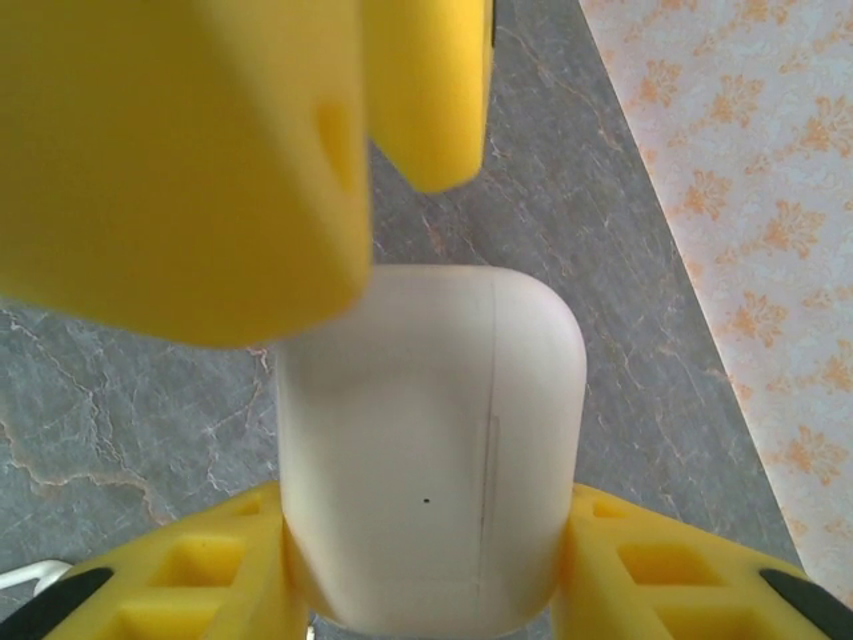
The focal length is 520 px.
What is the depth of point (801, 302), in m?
0.500
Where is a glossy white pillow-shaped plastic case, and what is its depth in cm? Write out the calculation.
Pixel: (431, 406)
Edge pixels: (280, 452), (576, 452)
Size in pixels = 576 - 280 = 296 px
Real size ≈ 4.2 cm
Depth = focal length × real size / size in pixels = 520 × 4.2 / 296 = 7.4 cm
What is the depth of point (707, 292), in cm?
57.5
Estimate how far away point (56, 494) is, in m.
0.249
